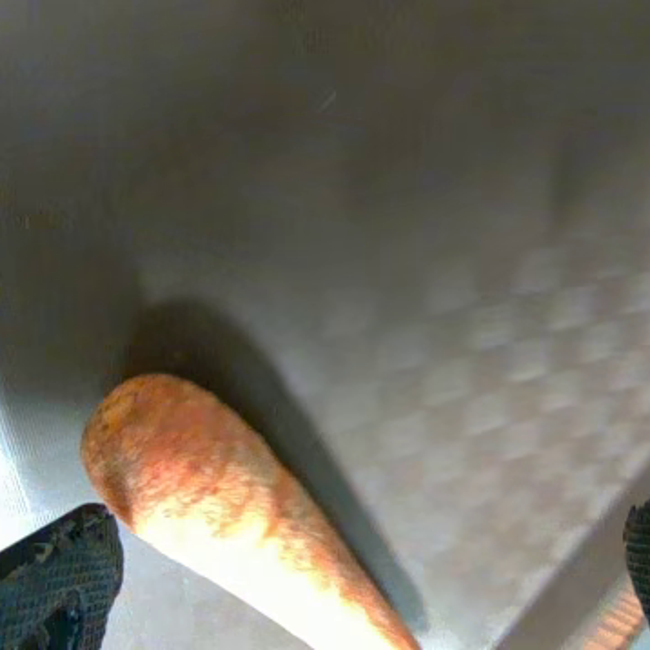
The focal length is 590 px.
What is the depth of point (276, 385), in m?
0.129
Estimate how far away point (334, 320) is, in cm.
12.8
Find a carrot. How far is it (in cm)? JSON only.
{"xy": [193, 483], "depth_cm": 10.4}
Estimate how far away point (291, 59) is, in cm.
10.5
